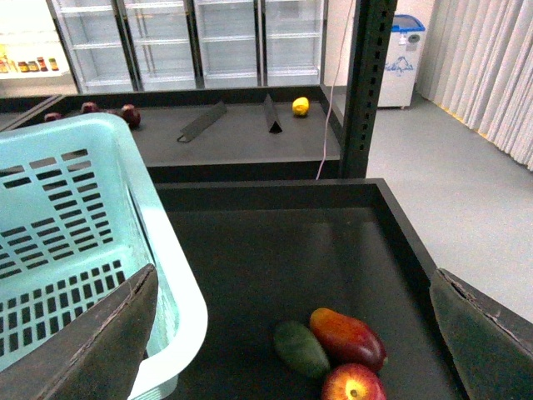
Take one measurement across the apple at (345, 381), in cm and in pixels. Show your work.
Real size ~ 6.8 cm
Endpoints: (325, 381), (380, 381)
Apparent size = 380 - 325 = 55 px
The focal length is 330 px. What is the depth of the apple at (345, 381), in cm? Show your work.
Distance = focal length * real size / apparent size = 330 * 6.8 / 55 = 40.8 cm
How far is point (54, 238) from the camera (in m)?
0.398
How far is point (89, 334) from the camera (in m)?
0.070
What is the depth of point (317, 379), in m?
0.453
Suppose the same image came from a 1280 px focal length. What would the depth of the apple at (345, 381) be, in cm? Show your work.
Distance = focal length * real size / apparent size = 1280 * 6.8 / 55 = 158.3 cm
